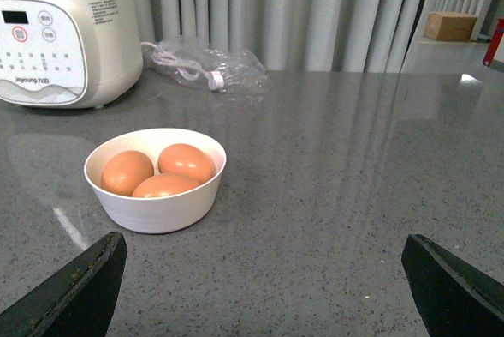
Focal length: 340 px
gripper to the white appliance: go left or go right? Left
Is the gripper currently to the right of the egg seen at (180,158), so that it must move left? Yes
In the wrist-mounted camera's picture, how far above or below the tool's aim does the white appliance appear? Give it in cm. 1.7 cm up
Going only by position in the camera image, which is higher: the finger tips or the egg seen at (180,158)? The egg seen at (180,158)
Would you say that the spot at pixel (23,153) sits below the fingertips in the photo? No
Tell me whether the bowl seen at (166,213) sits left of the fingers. Yes
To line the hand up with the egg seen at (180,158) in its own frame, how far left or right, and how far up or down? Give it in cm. 5.4 cm left; 7.8 cm down
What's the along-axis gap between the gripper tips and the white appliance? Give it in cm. 36.3 cm
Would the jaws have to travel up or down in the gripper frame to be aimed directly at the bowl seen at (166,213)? Down
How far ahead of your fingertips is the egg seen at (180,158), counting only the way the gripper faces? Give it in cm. 19.3 cm
